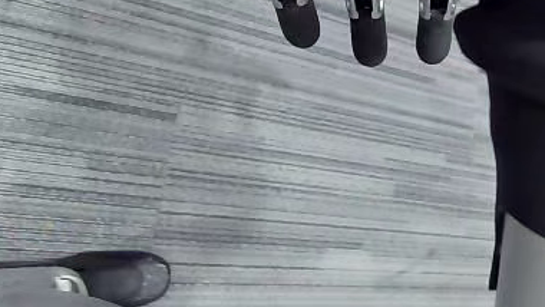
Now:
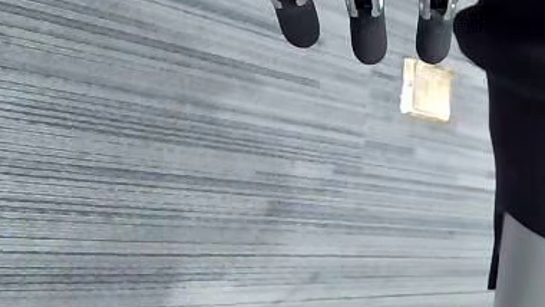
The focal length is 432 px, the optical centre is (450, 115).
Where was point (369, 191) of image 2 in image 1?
[475, 178]
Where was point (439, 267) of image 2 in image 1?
hidden
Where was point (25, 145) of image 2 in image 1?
[217, 132]
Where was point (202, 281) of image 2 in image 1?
[345, 250]
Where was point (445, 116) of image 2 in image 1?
hidden
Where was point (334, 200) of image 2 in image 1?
[447, 185]
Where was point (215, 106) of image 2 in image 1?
[353, 101]
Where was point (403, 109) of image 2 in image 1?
hidden
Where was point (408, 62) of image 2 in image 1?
hidden
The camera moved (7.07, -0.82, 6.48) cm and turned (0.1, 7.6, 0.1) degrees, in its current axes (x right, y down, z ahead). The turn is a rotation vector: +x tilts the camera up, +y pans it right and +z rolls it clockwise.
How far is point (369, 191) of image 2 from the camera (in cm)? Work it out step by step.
Match in image 1: (475, 178)
Lens distortion: small
Without the rotation = (475, 178) rotated by (-0.1, -7.6, -0.1) degrees = (418, 179)
Shift in x = 418 - 369 = 49 px
Pixels from centre = 418 - 450 = -32 px
Depth = (focal length * move right - pixels from centre * move ahead) / shift = (432 * 7.07 - (-32) * 6.48) / 49 = (3054.24 - (-207.36)) / 49 = 3261.6 / 49 = 66.6 cm
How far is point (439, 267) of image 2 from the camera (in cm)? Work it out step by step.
Match in image 1: hidden, so can't triangulate
Depth by eye ~ 73.7 cm
